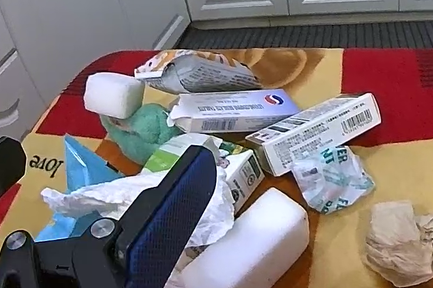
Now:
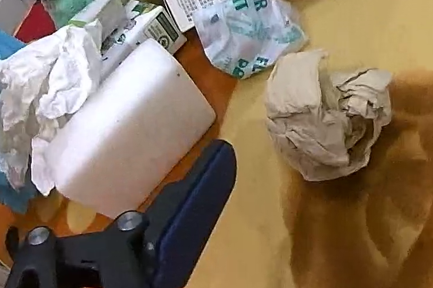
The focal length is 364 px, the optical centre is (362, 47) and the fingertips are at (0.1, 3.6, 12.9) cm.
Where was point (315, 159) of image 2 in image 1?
[411, 273]
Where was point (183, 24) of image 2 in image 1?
[278, 170]
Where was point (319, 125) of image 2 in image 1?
[417, 252]
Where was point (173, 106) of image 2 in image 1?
[295, 241]
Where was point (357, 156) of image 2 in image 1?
out of view
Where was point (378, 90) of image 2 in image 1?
out of view
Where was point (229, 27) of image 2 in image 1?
[325, 178]
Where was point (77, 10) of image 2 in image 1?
[162, 139]
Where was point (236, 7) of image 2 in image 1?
[326, 162]
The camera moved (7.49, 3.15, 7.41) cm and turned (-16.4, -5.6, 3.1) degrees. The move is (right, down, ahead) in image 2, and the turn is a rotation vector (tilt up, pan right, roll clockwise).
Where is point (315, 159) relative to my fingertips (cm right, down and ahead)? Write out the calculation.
Same point in image 1: (411, 273)
Lens distortion: too large to triangulate
Estimated depth ~ 14.6 cm
Right of the camera ~ -2.0 cm
Down from the camera ~ 4.7 cm
From the fingertips = (right, down, depth) - fingertips = (-2.0, 4.7, 14.6) - (0.1, 3.6, 12.9) = (-2.1, 1.1, 1.7) cm
If I closed now, would that point be between the fingertips? maybe
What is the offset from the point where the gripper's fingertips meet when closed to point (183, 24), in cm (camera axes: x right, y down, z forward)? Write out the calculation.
Same point in image 1: (278, 170)
Lens distortion: too large to triangulate
Estimated depth ~ 20.0 cm
Right of the camera ~ -10.8 cm
Down from the camera ~ -1.4 cm
From the fingertips = (right, down, depth) - fingertips = (-10.8, -1.4, 20.0) - (0.1, 3.6, 12.9) = (-10.9, -5.0, 7.1) cm
If I closed now, would that point be between the fingertips? no
